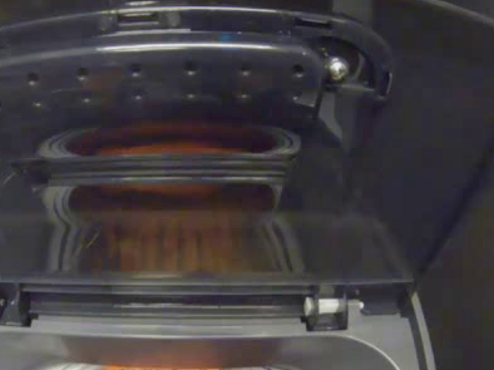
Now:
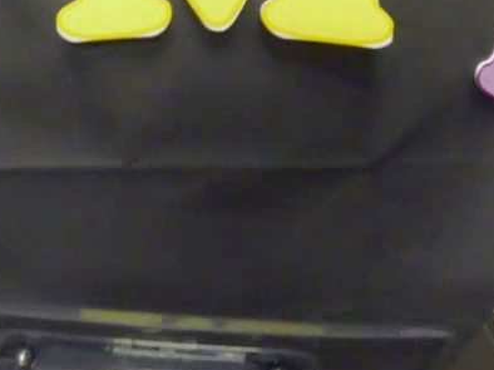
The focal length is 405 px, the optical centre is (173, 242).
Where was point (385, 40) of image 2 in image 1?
out of view
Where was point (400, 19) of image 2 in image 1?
out of view
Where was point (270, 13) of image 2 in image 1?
out of view
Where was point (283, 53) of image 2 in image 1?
out of view
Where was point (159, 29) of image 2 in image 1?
out of view
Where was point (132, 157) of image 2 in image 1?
out of view
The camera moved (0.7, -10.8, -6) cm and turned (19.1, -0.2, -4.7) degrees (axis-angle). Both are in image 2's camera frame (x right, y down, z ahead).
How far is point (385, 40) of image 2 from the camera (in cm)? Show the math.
Match in image 1: out of view, so can't triangulate
Estimated depth ≈ 35.2 cm
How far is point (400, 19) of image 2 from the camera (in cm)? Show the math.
Match in image 1: out of view, so can't triangulate
Estimated depth ≈ 34.4 cm
